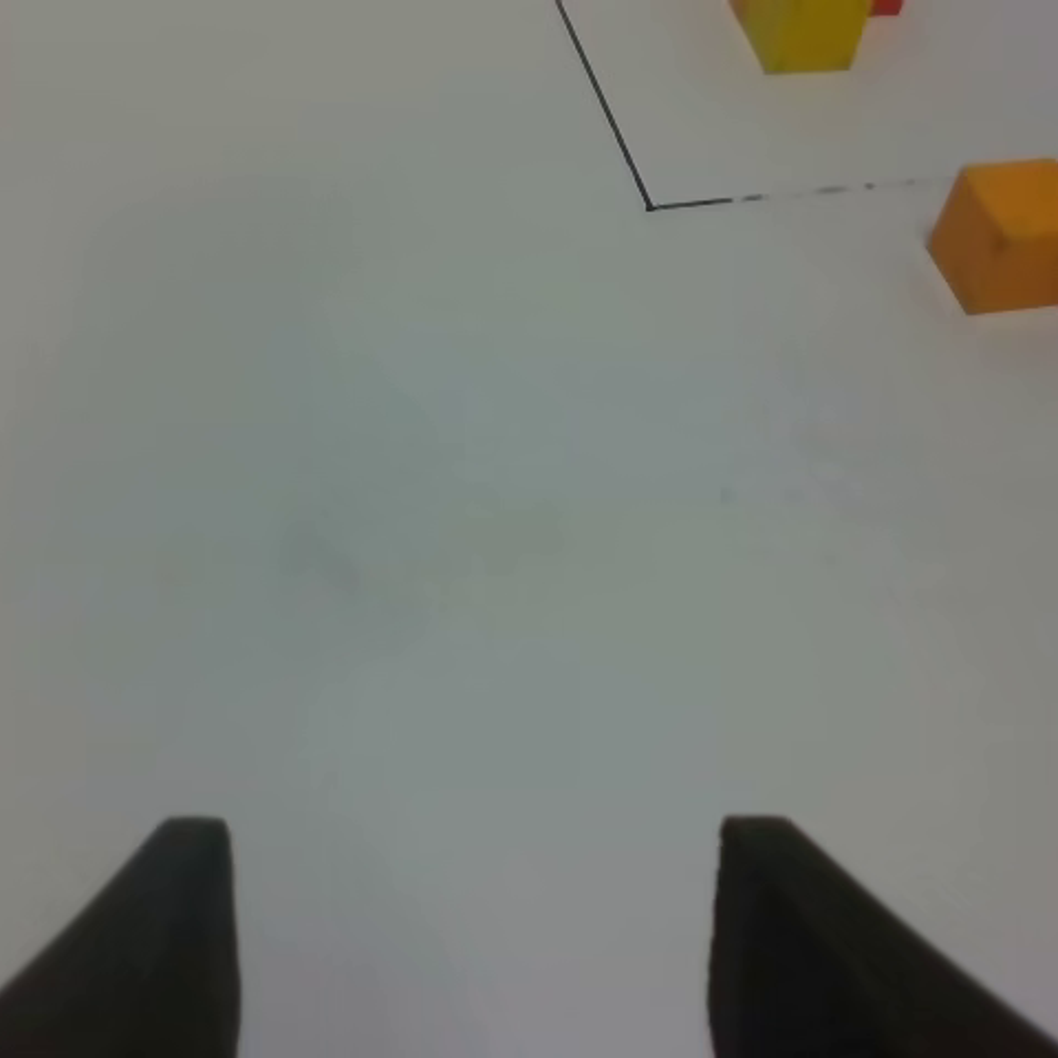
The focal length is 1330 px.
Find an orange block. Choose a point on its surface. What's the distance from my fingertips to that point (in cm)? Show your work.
Where the fingertips would meet: pixel (487, 863), depth ≈ 12.4 cm
Orange block: pixel (1015, 241), depth ≈ 49.4 cm
Ahead = object depth − fingertip depth = 49.4 − 12.4 = 37.0 cm
Right of the fingertips ≈ 20.3 cm
Down from the fingertips ≈ -13.9 cm
Total distance = √(ahead² + right² + down²) = √(37.0² + 20.3² + (-13.9)²) = 44.4 cm
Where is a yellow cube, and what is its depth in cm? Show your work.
Position in the image: (799, 34)
Edges: (748, 36), (860, 36)
Apparent size = 860 − 748 = 112 px
Physical size ≈ 5.0 cm
Distance = focal length × physical size ÷ apparent size = 1330 × 5.0 ÷ 112 = 59.4 cm
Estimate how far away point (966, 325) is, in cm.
51.8
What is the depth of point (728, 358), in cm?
50.0
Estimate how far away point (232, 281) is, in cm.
51.1
